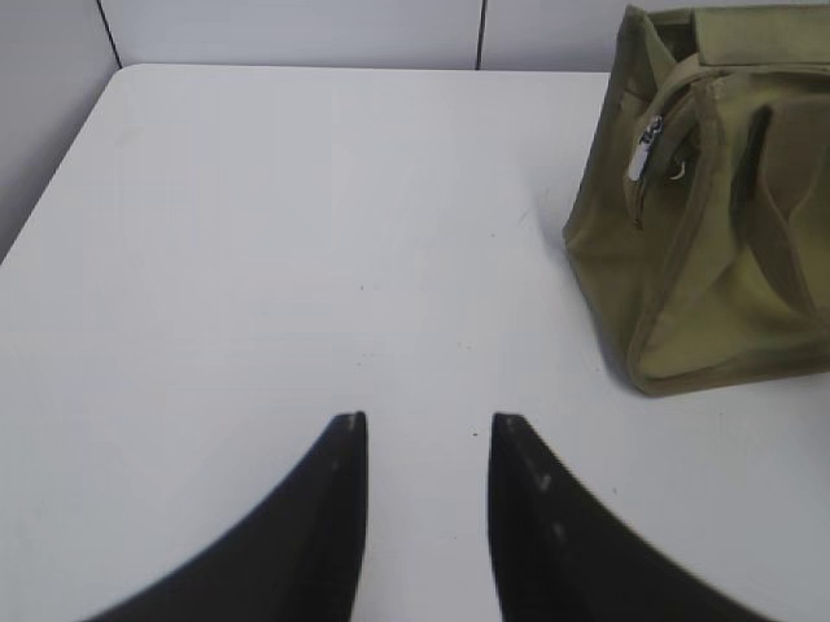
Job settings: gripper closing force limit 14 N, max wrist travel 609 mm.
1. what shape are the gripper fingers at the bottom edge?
Tapered, narrowing to blunt tips
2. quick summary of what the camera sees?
A mostly empty white surface with an olive-green fabric item, possibly a bag, at the upper right and two dark gripper fingers at the bottom.
3. Is the point at pixel <646, 147> higher or lower than the gripper's aim point in the wrist camera, and by what distance? Report lengths in m. Positive means down.
-0.023
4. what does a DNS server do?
It translates domain names into IP addresses so computers can find each other on a network.
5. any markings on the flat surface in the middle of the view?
It is mostly plain with a few tiny dark specks.
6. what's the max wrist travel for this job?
The max wrist travel is 609 mm.
7. Does the end effector need a leftward or rightward shift to align with the point at pixel <646, 147>?
right
8. How far is it, along the gripper's heading, from the fingertips to the point at pixel <646, 147>? Report lengths in m.
0.272
